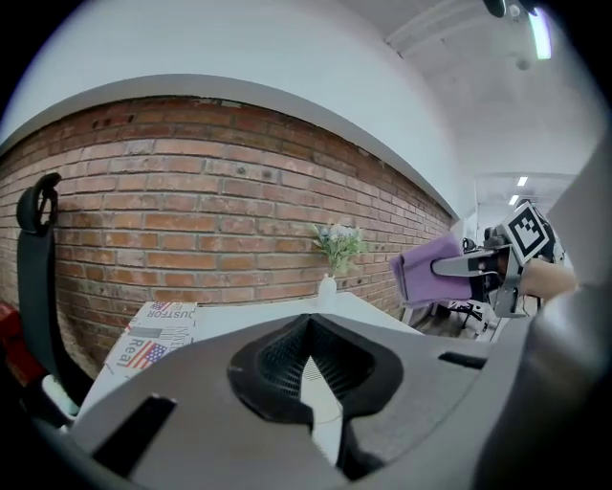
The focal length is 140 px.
How far would I have to move to get from the cloth at pixel (426, 268) to pixel (287, 337) in a straight line? That's roughly 0.25 m.
Tell me if the cloth at pixel (426, 268) is nearer to the camera than 0.1 m. Yes or no? No
Check whether the distance from the camera to pixel (229, 175) is below 0.16 m. Yes or no? No
Give me the range from the camera to pixel (378, 190). 0.71 m, roughly.
Pick the nearer of pixel (214, 140) and pixel (284, 376). pixel (284, 376)
How much distance lies between pixel (277, 186) and pixel (214, 140), point to point? Close to 0.26 m.
I need the actual distance from pixel (229, 175) to pixel (378, 190), not the on-screen one. 0.71 m or so.
How far is pixel (284, 376) away from pixel (244, 224)? Just about 0.44 m.
